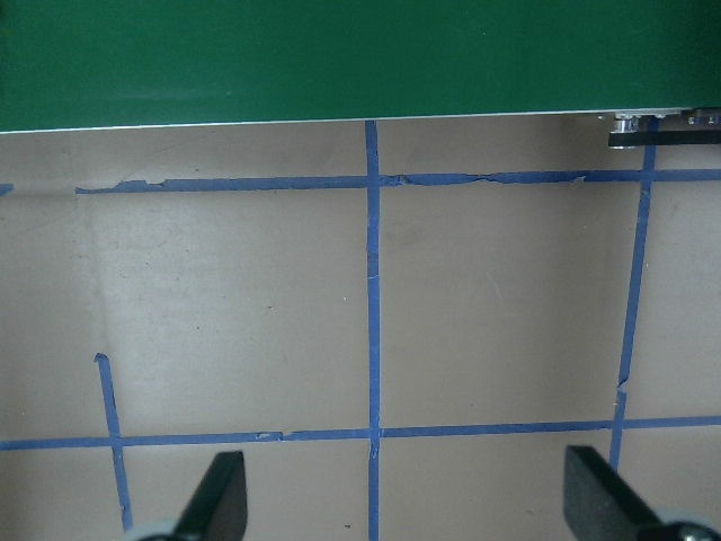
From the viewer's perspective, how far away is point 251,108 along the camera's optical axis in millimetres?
353

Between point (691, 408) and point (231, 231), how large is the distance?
1.525 feet

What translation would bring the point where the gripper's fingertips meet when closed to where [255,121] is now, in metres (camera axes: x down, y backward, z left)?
(-0.160, -0.195, 0.087)

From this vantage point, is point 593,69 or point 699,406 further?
point 699,406

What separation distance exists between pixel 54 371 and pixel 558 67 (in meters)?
0.490

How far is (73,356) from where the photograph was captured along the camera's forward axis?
470 mm

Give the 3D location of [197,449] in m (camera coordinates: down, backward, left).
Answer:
(0.174, -0.497, 0.162)

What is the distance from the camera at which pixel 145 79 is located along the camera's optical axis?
0.349 meters

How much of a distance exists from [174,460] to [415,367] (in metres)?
0.248

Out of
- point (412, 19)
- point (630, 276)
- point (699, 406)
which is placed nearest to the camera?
point (412, 19)

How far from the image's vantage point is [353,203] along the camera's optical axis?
444 millimetres

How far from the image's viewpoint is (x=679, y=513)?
1.741ft

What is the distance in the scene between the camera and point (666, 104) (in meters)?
0.362

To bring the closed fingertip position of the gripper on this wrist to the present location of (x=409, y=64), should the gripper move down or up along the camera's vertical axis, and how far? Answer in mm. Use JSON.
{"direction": "up", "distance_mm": 197}

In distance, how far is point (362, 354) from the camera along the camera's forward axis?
0.478m

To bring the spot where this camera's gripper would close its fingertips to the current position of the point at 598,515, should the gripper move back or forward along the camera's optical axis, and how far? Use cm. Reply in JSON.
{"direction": "back", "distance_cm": 3.6}

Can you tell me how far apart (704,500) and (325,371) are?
16.25 inches

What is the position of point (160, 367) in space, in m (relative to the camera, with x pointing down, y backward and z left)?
(0.092, -0.476, 0.189)

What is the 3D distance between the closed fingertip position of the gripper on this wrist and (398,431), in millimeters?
353

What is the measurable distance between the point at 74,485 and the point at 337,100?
0.444 metres

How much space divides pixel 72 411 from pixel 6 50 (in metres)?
0.314

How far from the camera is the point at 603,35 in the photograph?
0.354m

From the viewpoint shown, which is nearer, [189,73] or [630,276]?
[189,73]

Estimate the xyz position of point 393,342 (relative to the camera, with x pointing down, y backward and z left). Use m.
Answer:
(0.068, -0.476, -0.024)

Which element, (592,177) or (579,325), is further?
(579,325)

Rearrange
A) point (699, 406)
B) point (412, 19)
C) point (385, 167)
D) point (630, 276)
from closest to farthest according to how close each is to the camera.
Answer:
point (412, 19) → point (385, 167) → point (630, 276) → point (699, 406)

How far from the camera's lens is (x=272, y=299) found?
46.3cm
